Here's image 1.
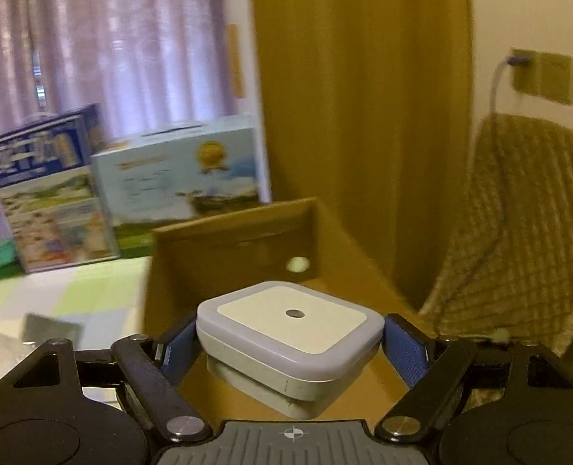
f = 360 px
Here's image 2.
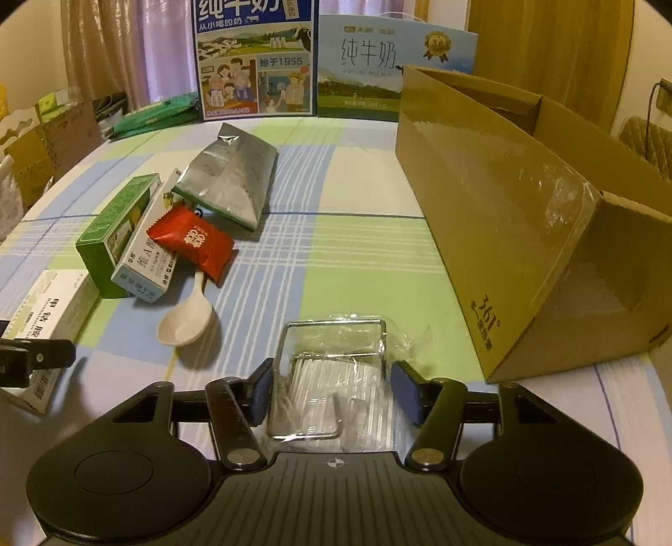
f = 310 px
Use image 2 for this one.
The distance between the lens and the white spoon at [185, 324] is 7 inches.
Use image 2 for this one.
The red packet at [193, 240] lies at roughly 8 inches from the camera.
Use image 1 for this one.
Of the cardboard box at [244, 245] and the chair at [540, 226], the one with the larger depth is the chair.
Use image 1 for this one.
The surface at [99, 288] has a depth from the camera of 22 inches.
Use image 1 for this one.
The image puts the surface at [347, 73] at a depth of 27 inches.
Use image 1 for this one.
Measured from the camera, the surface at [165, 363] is 4 inches away.
